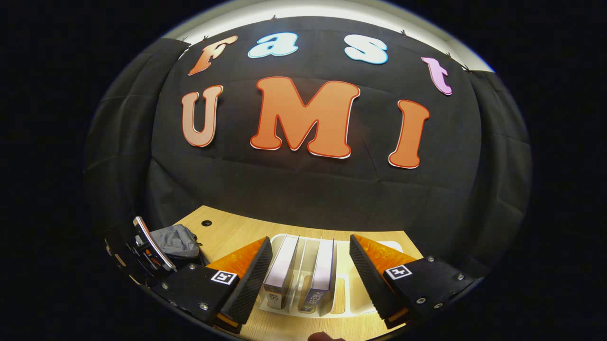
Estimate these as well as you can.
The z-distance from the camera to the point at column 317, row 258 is 23.2 cm.
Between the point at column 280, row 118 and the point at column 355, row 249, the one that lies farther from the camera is the point at column 280, row 118.
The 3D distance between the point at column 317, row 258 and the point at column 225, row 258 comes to 18.8 cm.
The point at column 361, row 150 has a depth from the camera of 49.8 cm.
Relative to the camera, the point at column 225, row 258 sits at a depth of 9.3 cm.
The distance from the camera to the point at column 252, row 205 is 65.5 cm.
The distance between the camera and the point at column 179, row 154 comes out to 61.0 cm.
